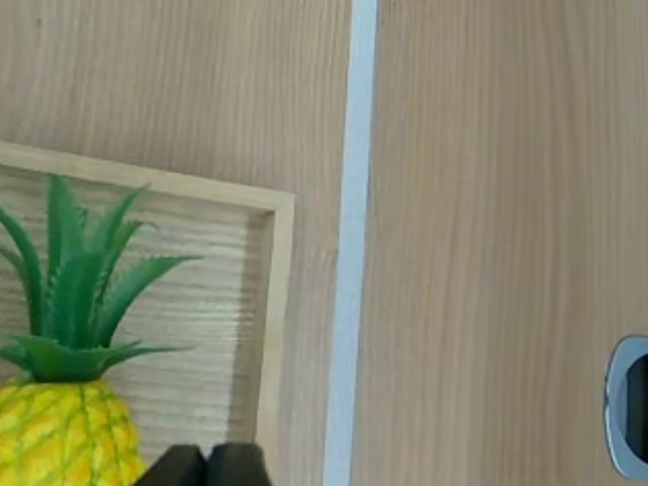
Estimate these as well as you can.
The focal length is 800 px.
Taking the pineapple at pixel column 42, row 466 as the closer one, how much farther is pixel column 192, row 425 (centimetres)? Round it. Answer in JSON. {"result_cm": 8}
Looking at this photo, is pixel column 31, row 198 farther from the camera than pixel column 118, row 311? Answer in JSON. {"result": true}
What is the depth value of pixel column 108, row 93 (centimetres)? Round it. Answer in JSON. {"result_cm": 31}
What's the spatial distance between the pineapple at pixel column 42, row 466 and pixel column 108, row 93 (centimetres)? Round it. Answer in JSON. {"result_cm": 15}
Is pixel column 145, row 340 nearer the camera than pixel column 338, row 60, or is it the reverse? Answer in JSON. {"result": "pixel column 145, row 340"}
